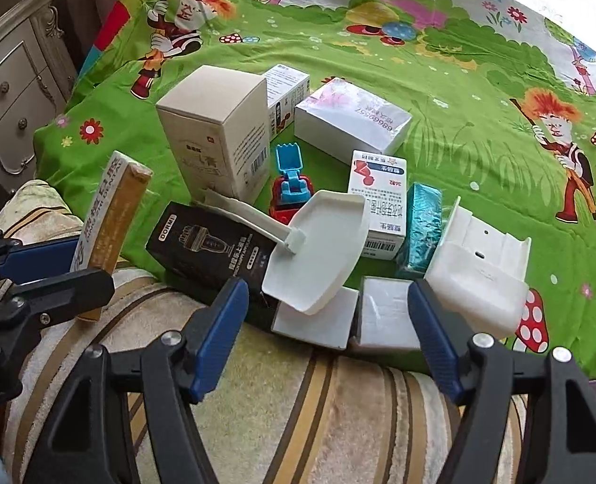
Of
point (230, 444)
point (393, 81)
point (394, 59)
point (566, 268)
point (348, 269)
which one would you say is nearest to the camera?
point (230, 444)

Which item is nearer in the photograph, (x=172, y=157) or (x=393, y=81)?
(x=172, y=157)

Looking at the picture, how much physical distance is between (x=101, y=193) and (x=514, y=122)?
0.43 metres

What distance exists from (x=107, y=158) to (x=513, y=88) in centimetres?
54.0

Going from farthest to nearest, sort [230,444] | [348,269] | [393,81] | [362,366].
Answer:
1. [393,81]
2. [362,366]
3. [348,269]
4. [230,444]

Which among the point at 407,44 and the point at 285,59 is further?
the point at 407,44

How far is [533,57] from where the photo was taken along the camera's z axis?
300mm

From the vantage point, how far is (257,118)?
170 mm

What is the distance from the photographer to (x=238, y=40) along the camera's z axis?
35.2 centimetres

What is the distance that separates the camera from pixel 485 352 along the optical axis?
0.217 feet

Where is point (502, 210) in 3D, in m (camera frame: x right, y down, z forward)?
(0.190, -0.024, 0.223)

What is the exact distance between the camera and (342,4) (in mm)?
367

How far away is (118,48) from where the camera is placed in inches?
10.81

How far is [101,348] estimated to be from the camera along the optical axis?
0.07 meters

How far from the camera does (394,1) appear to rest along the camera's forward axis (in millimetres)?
354

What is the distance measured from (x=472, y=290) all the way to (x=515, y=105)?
353mm

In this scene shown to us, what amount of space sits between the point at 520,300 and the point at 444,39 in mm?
438

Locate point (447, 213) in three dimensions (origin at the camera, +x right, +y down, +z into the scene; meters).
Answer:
(0.126, -0.022, 0.223)

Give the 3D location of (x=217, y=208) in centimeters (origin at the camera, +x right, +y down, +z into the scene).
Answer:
(-5.1, -2.0, 17.9)

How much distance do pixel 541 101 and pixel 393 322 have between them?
437mm

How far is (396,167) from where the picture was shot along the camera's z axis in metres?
0.19

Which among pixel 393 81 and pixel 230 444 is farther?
pixel 393 81

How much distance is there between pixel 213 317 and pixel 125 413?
0.05 m
